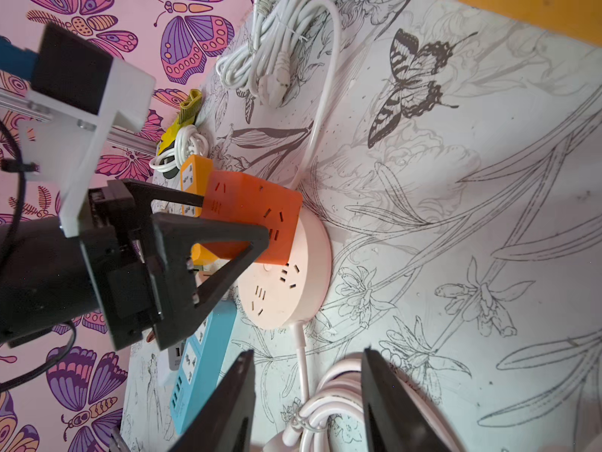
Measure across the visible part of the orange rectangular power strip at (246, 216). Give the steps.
True size ≈ 7.7 cm
Endpoints: (203, 206), (295, 228)
Size in pixels = √((295 - 203)² + (228 - 206)²) = 95 px
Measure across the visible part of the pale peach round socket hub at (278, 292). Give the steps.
True size ≈ 10.1 cm
Endpoints: (252, 322), (328, 239)
Size in pixels = √((328 - 252)² + (322 - 239)²) = 113 px
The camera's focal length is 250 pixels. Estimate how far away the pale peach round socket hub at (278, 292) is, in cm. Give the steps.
Distance from the camera = focal length × true size / size in pixels = 250 × 10.1 / 113 = 22.3 cm
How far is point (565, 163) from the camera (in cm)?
12.4
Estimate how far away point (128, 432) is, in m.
0.548
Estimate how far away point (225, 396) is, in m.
0.072
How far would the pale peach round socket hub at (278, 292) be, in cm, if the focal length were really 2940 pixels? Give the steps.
Distance from the camera = focal length × true size / size in pixels = 2940 × 10.1 / 113 = 262.8 cm
